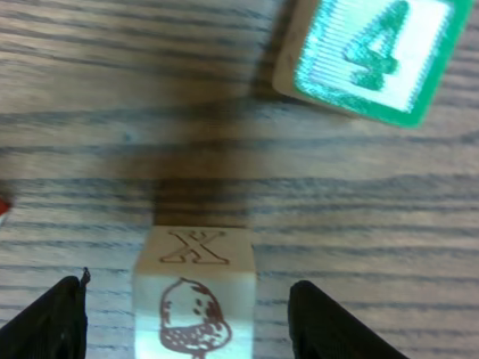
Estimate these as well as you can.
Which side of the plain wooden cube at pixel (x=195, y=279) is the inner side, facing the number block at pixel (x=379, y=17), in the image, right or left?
right
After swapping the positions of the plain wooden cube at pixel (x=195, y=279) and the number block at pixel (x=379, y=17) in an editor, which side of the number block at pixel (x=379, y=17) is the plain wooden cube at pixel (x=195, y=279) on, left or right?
right
